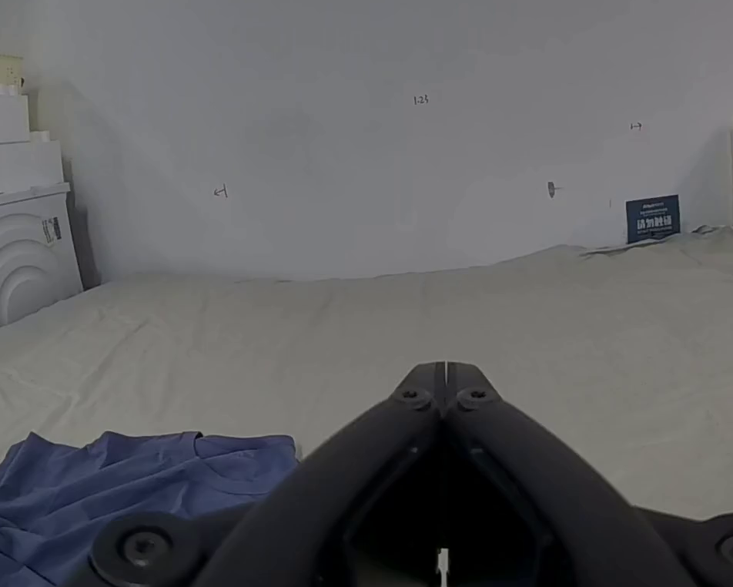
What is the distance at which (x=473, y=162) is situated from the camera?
111.3 cm

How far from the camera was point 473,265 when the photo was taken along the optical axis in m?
1.21

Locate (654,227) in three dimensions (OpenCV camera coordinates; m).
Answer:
(0.829, -0.153, 1.068)

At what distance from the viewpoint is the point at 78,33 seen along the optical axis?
4.005ft

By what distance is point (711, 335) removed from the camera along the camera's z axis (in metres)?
0.52

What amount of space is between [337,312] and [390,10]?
0.81 m

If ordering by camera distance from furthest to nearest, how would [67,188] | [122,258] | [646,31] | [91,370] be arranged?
[122,258]
[67,188]
[646,31]
[91,370]

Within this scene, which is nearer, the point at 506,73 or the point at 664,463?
the point at 664,463

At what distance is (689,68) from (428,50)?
0.79 metres

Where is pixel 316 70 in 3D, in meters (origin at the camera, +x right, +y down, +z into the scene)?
(-0.157, -0.611, 1.110)

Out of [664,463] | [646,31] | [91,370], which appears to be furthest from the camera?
[646,31]

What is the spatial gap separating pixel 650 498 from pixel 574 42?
1112 mm

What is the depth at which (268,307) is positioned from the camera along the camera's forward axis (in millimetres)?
1015

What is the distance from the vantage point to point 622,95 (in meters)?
0.96

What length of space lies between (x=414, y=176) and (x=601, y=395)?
822 millimetres

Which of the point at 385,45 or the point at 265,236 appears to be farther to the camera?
the point at 265,236

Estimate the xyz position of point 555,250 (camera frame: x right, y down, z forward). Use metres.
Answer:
(0.514, -0.102, 1.116)

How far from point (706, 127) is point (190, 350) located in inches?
56.67

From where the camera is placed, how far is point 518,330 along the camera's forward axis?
0.71 m

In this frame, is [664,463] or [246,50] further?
[246,50]

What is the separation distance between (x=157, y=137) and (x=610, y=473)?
57.25 inches

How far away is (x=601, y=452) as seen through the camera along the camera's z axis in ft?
1.34

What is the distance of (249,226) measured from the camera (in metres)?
1.31
